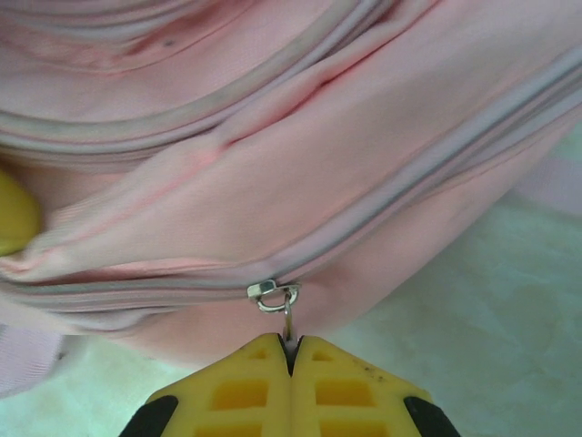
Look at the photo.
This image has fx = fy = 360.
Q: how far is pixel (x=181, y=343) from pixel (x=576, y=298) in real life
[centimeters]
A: Approximately 16.0 cm
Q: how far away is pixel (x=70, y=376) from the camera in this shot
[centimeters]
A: Approximately 17.4 cm
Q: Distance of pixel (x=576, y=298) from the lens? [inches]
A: Approximately 5.5 in
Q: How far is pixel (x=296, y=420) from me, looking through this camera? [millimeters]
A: Approximately 58 mm
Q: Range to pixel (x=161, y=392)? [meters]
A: Approximately 0.065 m
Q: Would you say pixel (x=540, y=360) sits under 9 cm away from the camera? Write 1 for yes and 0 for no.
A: 0
